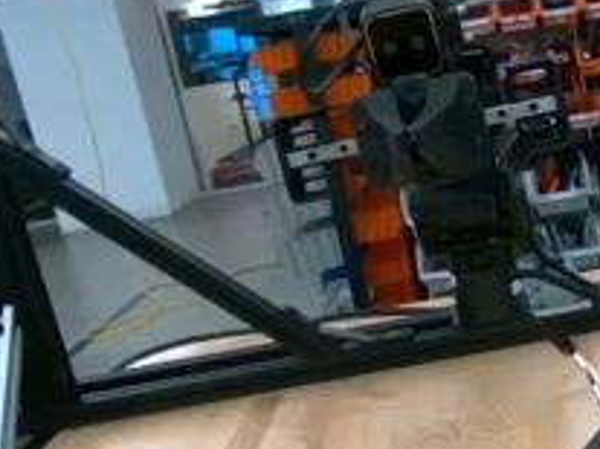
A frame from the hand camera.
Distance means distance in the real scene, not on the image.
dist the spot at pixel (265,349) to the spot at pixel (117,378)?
Straight line: 12.7 centimetres.
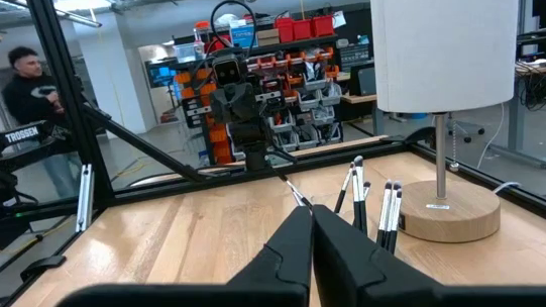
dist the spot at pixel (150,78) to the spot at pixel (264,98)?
Straight line: 433.1 centimetres.
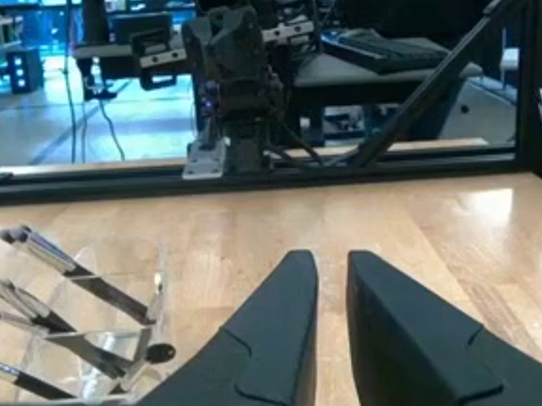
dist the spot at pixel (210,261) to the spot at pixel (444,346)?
Straight line: 52.6 centimetres.
